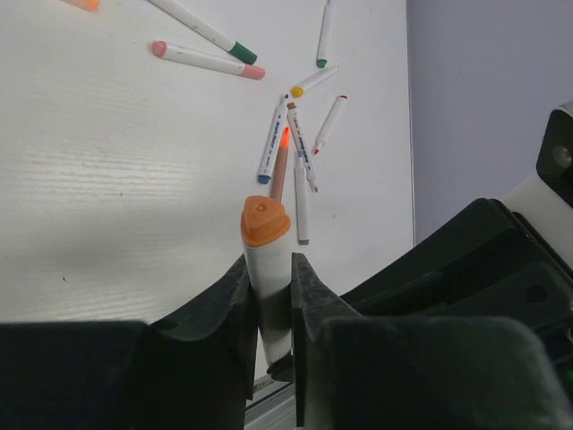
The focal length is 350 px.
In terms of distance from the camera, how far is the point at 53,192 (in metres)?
0.232

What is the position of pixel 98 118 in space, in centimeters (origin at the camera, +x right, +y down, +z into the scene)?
(-13.9, -7.4, 25.3)

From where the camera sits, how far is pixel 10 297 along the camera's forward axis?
214 mm

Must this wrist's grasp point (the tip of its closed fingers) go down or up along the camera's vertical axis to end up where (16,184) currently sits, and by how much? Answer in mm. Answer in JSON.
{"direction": "up", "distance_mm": 39}

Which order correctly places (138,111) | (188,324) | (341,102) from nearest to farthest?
(188,324), (138,111), (341,102)

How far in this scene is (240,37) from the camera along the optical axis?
1.170ft

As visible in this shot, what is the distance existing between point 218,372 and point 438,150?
2.400 ft

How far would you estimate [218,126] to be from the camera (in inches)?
13.18

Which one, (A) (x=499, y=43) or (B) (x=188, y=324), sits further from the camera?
(A) (x=499, y=43)

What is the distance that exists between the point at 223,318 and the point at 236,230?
0.900ft

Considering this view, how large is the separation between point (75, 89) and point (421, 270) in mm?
253

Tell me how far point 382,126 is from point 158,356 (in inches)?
23.63

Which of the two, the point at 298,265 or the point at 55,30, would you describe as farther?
the point at 55,30

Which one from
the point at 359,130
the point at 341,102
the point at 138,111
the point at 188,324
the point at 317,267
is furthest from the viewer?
the point at 359,130

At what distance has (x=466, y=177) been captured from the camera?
678 mm

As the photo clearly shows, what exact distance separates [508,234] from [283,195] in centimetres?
27.4

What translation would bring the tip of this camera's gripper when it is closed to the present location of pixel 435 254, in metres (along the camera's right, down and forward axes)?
(0.073, 0.000, 0.011)

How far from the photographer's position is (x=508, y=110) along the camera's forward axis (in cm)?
62.6

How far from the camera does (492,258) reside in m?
0.153

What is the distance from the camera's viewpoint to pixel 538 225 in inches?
6.24

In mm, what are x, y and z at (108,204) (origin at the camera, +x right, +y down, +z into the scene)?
(-134, -11, 258)

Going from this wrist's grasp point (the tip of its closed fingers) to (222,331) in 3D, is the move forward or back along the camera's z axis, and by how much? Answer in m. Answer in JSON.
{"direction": "back", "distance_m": 0.072}

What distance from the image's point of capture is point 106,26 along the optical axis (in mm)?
258

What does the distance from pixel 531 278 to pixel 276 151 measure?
0.934ft

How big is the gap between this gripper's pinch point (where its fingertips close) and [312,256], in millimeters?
294

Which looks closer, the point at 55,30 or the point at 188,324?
the point at 188,324

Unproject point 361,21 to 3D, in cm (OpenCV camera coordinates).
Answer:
(11.3, -30.8, 54.1)
